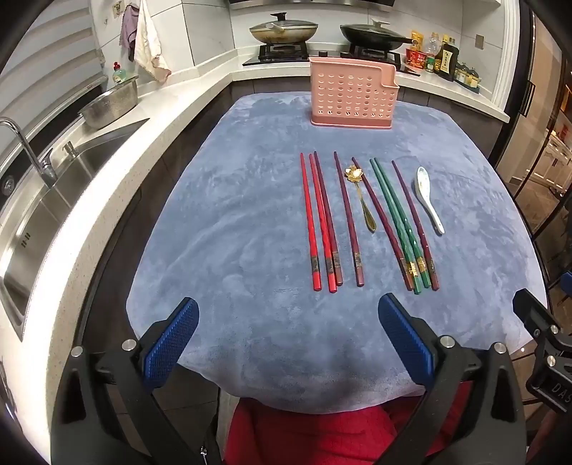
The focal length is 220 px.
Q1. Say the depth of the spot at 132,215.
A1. 12.0 inches

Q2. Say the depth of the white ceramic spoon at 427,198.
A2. 11.2 inches

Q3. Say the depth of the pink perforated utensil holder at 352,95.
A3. 14.1 inches

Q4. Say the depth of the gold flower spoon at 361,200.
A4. 11.7 inches

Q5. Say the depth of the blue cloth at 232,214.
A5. 11.6 inches

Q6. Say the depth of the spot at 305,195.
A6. 12.0 inches

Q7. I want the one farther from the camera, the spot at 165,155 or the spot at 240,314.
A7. the spot at 165,155

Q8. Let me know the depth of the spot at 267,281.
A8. 9.4 inches

